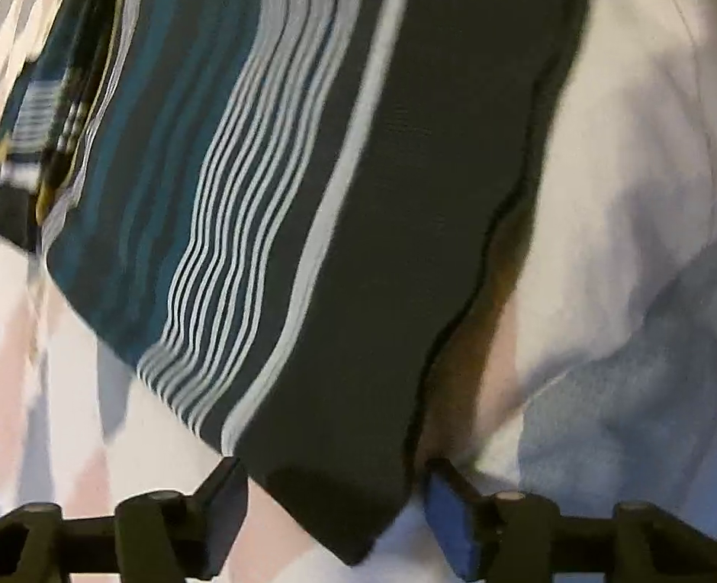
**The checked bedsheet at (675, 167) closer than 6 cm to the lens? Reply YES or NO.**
NO

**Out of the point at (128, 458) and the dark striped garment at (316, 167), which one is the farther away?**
point at (128, 458)

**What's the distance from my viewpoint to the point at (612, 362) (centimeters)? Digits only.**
11.9

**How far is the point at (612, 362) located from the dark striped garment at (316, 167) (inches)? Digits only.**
4.3

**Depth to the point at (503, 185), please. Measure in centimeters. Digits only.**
13.8

